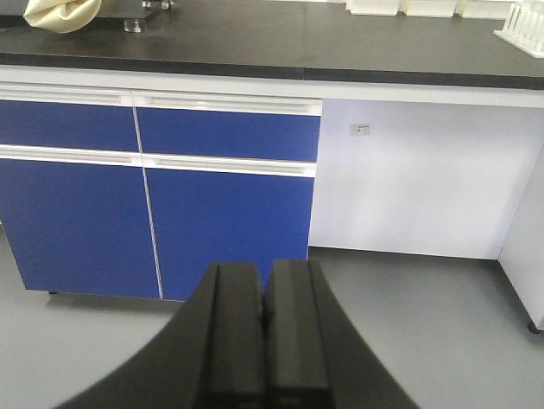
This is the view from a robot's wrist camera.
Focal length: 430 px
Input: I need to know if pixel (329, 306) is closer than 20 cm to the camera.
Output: Yes
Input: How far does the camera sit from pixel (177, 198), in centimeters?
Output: 100.6 cm
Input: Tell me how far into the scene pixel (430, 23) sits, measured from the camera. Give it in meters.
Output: 1.141 m
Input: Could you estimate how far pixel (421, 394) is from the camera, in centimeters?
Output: 104.2 cm
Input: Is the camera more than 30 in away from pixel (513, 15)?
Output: Yes
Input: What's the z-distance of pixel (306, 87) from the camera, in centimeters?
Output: 82.0 cm
